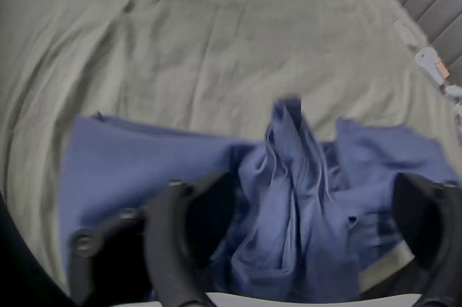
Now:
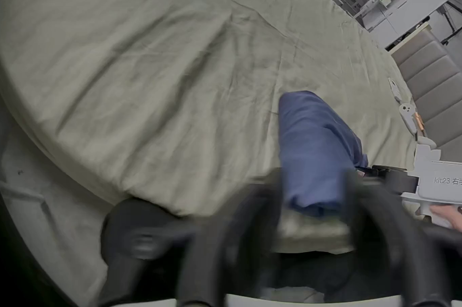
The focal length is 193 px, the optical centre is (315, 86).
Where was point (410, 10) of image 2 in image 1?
out of view
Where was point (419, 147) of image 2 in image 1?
[450, 103]
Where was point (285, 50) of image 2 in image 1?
[220, 20]
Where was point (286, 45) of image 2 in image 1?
[225, 12]
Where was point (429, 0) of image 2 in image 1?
out of view
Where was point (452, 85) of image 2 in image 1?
out of view
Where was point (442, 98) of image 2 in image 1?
out of view
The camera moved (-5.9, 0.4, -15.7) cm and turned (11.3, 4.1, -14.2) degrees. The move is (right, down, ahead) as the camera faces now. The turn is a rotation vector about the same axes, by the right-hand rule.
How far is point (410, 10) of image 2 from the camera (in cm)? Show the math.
In image 1: out of view, so can't triangulate
Estimated depth ≈ 289.2 cm
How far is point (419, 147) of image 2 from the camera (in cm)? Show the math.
In image 1: (450, 103)
Lens distortion: too large to triangulate
Estimated depth ≈ 69.2 cm
